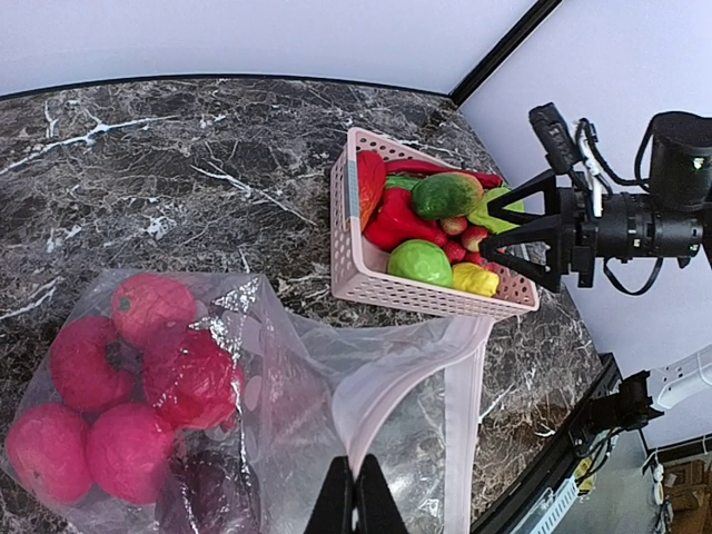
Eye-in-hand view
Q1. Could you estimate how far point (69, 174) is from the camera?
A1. That's 33.7 centimetres.

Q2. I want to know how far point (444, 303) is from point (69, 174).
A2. ~46.2 centimetres

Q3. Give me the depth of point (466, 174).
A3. 48.4 centimetres or so.

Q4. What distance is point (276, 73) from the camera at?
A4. It's about 59.1 centimetres away.

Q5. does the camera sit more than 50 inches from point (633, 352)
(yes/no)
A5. no

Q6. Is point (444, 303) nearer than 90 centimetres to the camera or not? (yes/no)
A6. yes

